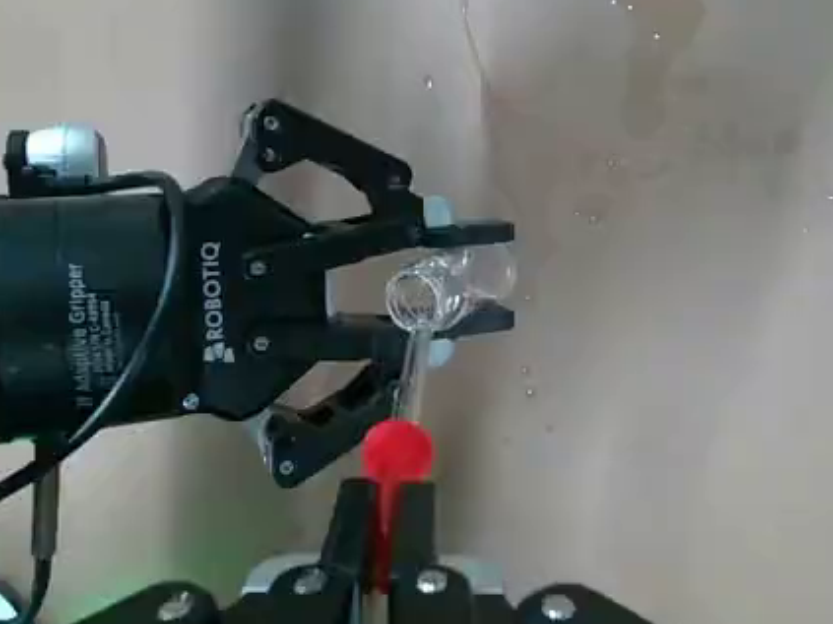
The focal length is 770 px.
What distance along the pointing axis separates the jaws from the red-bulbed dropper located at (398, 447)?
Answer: The forward distance from the fingertips along the approach axis to the red-bulbed dropper located at (398, 447) is 1.4 cm.
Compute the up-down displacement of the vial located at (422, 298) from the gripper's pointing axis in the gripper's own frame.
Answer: On the wrist cam picture, the vial located at (422, 298) is away from where the fingers aim, vertically, by 2.6 cm up.
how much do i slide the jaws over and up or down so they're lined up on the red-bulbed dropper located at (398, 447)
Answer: Depth aside, aligning with the red-bulbed dropper located at (398, 447) needs a move of 0.1 cm to the right and 1.0 cm up.
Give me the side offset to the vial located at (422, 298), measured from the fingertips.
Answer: The lateral shift required before the jaws line up with the vial located at (422, 298) is 0.4 cm to the right.
